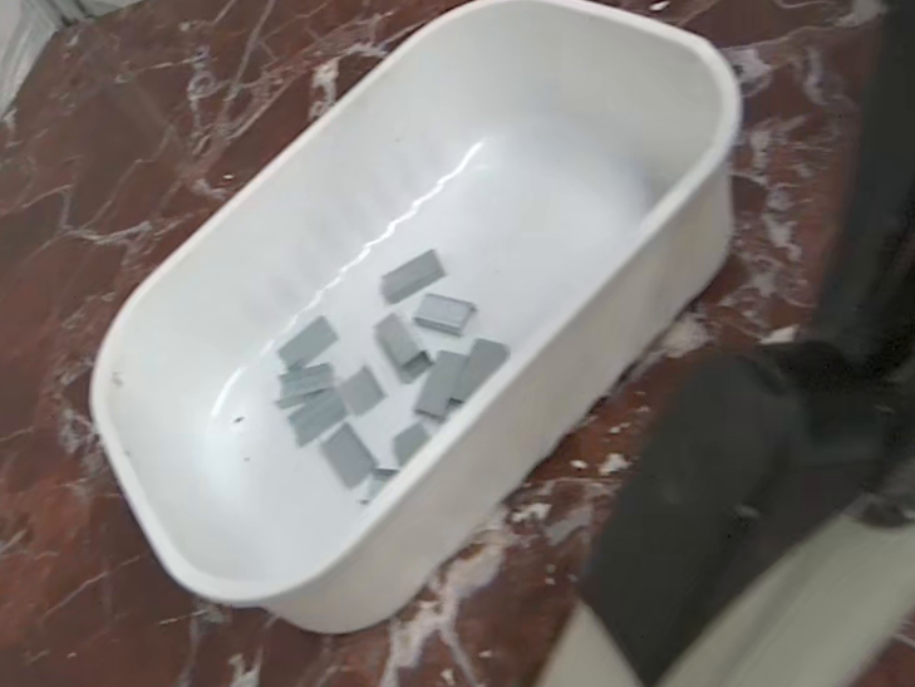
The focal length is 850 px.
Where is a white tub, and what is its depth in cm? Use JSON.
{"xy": [531, 145], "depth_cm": 39.0}
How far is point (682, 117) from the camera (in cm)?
31.3
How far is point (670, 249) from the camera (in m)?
0.275
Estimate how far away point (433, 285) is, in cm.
37.0
